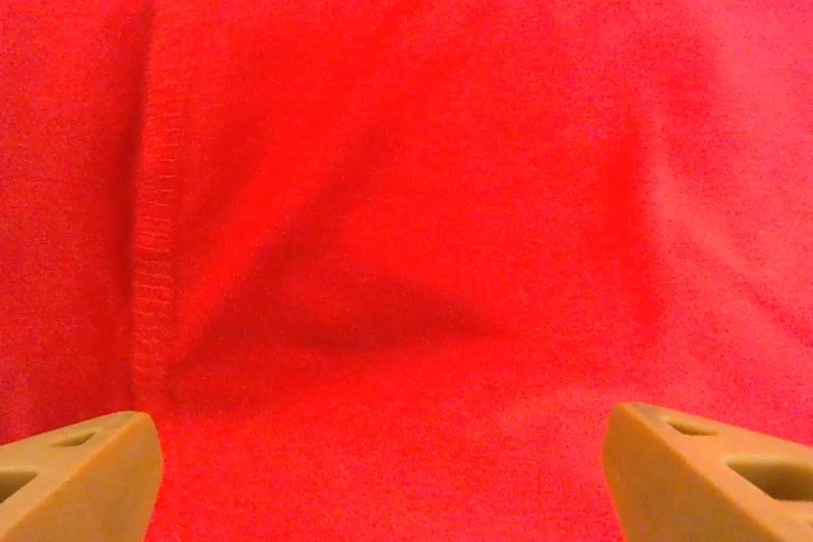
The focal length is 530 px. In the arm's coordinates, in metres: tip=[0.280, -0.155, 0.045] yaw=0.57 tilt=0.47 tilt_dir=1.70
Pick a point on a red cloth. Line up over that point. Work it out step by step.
Red cloth: pixel (367, 199)
Where the gripper would land: (340, 366)
Offset right in the picture ~ 0.006 m
Offset up in the picture ~ 0.043 m
Picture right, in the arm's axes = (cos(yaw), sin(yaw)) = (cos(0.57), sin(0.57)) = (0.842, 0.540)
Picture up, in the arm's axes = (-sin(yaw), cos(yaw)) = (-0.540, 0.842)
Move = offset right * picture right + offset up * picture up = 0.006 * (0.842, 0.540) + 0.043 * (-0.540, 0.842) = (-0.018, 0.039) m
Goal = tip + move = (0.280, -0.155) + (-0.018, 0.039) = (0.262, -0.116) m
Distance to move = sqrt((-0.018)**2 + 0.039**2) = 0.043 m
Already lined up (within 0.02 m)? 0.043 >= 0.02, so no
